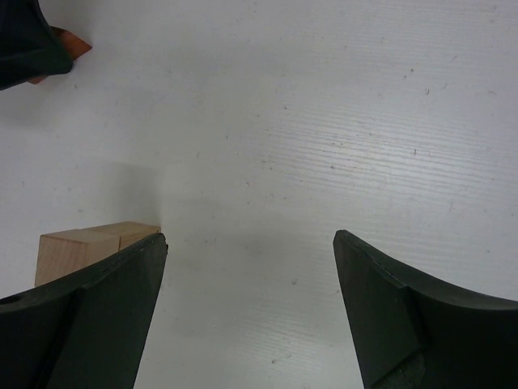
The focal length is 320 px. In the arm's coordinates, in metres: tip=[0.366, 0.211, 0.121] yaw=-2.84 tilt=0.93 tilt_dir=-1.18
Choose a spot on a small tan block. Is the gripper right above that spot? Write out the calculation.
Small tan block: at (67, 251)
Where the gripper would land: (269, 228)
Error right in the picture ≈ -0.098 m
Error up in the picture ≈ -0.007 m
Picture right, in the arm's axes = (cos(yaw), sin(yaw)) = (cos(-2.84), sin(-2.84)) = (-0.955, -0.297)
Picture up, in the arm's axes = (-sin(yaw), cos(yaw)) = (0.297, -0.955)
Move = error right · picture right + error up · picture up = -0.098 · (-0.955, -0.297) + (-0.007) · (0.297, -0.955) = (0.092, 0.036) m
Goal = tip + move = (0.366, 0.211) + (0.092, 0.036) = (0.458, 0.247) m
Length of the move = √(0.092² + 0.036²) = 0.099 m
Lined up (within 0.02 m)? 0.099 ≥ 0.02, so no
